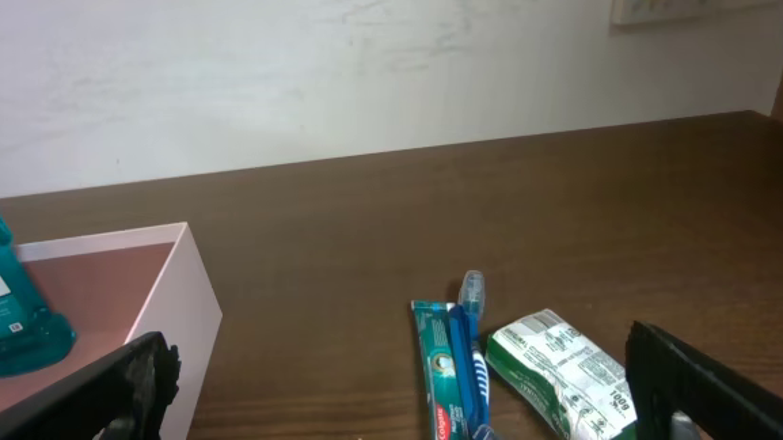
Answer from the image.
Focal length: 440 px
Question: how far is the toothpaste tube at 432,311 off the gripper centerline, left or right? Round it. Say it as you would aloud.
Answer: right: four centimetres

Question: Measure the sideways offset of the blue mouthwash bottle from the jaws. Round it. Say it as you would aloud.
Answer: left: twenty-six centimetres

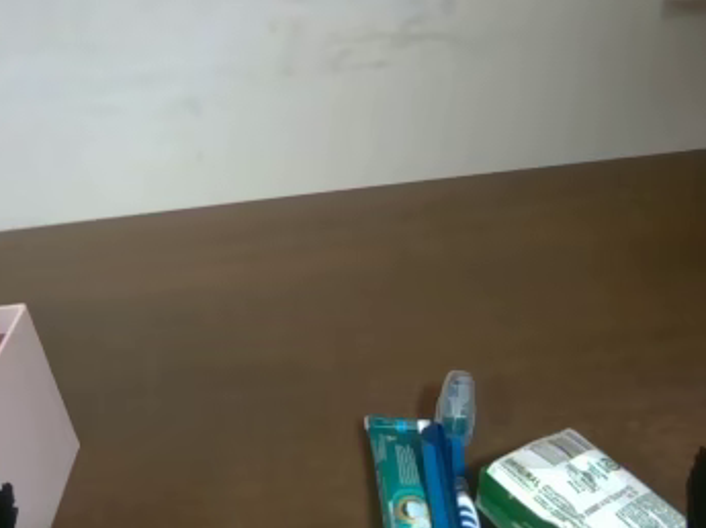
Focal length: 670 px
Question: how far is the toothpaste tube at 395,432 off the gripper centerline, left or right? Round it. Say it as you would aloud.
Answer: right: four centimetres

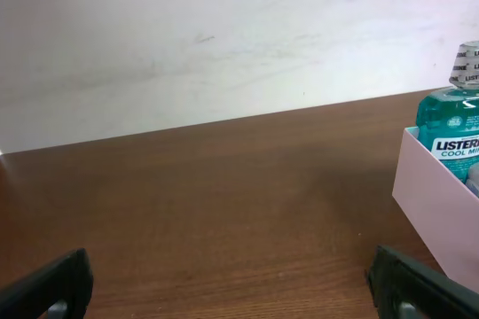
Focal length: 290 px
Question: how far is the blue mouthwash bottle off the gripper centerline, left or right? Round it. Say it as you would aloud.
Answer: right: twenty centimetres

